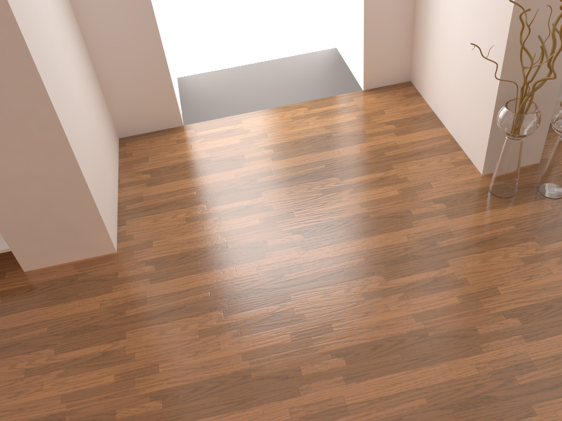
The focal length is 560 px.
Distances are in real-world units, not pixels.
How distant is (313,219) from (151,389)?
124 centimetres

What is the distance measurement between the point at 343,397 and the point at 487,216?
1.31 metres

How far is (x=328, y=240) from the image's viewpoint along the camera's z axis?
9.77 feet

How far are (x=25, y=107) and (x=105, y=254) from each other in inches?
37.4

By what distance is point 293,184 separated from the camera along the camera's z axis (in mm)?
3346

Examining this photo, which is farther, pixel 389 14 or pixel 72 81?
pixel 389 14

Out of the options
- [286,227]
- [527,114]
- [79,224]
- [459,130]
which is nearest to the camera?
[527,114]

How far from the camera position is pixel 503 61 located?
2765 millimetres

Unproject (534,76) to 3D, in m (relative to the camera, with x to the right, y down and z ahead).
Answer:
(1.19, -0.63, 2.66)

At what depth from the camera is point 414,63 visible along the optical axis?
3931mm

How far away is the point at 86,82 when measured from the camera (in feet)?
10.6

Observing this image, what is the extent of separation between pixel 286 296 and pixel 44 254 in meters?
1.32

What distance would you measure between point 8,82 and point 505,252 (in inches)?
94.7

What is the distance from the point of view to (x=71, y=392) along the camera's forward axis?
2457 mm

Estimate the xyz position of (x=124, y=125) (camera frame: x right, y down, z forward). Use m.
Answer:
(-1.06, -0.58, 3.84)

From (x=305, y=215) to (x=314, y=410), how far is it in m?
1.16

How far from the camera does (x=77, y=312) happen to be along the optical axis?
2.79 meters

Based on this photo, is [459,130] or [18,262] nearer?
[18,262]

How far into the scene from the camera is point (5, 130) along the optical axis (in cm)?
247

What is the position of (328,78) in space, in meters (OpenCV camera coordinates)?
(0.39, -1.11, 4.74)

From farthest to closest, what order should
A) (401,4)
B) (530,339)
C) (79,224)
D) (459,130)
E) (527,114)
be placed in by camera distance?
(401,4) > (459,130) > (79,224) > (527,114) > (530,339)

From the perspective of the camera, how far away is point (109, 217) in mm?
3069

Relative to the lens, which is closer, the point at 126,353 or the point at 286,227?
the point at 126,353
